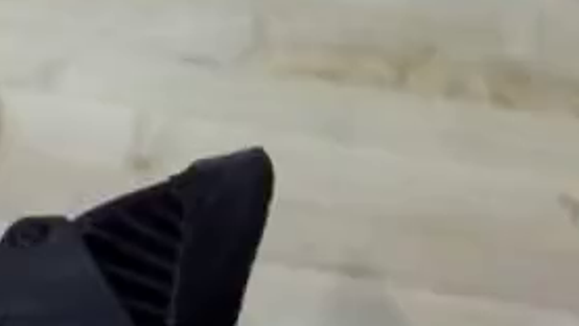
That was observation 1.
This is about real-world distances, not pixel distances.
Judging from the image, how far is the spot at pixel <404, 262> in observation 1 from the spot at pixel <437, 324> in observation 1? 4.5cm
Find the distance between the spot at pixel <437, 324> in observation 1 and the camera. 46.8cm
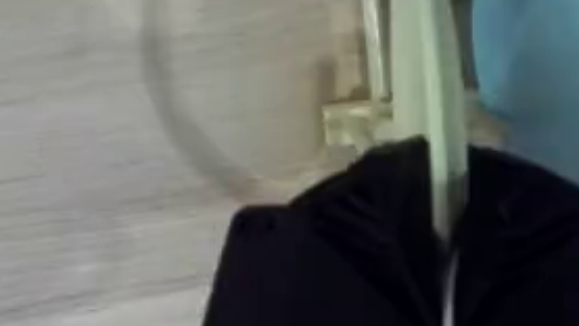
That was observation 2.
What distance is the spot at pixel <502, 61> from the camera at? 29.5cm
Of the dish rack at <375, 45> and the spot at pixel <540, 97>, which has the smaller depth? the spot at pixel <540, 97>
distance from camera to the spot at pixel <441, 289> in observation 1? 47.6cm
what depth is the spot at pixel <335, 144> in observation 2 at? 33.5cm
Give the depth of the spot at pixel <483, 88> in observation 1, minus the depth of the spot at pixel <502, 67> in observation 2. 23.1cm
